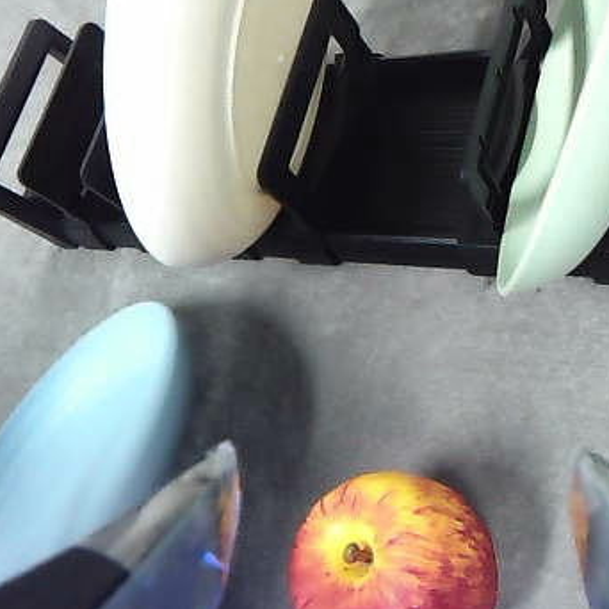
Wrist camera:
The gripper's remaining advance to be level with the rack near x=392, y=145 is 31 cm.
The left/right displacement of the cream-white plate near x=205, y=61 relative to the tool tip is 7 cm left.
The distance separating the apple near x=392, y=572 from the fingertips is 15 cm.
Viewed through the wrist-mounted camera, the cream-white plate near x=205, y=61 is displaced vertically from the gripper's boresight by 5 cm up.
The z-distance from the camera to the cream-white plate near x=205, y=61 is 28 cm.
